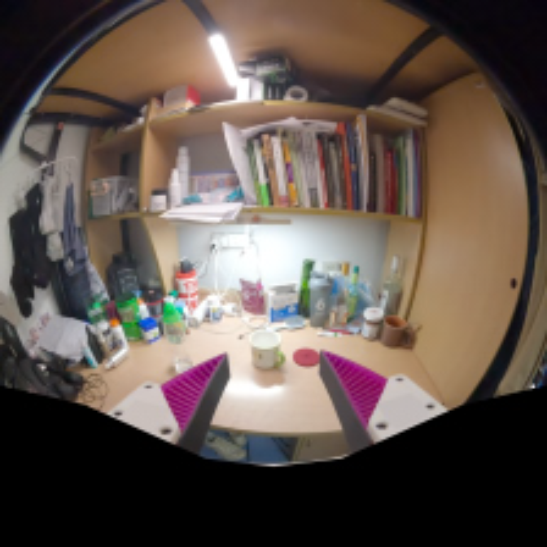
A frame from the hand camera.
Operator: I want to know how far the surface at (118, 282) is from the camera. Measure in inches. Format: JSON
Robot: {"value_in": 29.6}
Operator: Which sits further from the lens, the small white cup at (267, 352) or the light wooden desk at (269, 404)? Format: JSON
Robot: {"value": "small white cup"}
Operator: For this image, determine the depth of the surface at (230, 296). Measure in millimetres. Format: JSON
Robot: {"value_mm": 978}
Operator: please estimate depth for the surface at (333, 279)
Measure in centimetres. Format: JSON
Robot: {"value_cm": 84.3}
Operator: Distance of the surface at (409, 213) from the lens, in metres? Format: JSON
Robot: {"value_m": 0.606}
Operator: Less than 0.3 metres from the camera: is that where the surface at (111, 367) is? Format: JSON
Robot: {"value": false}
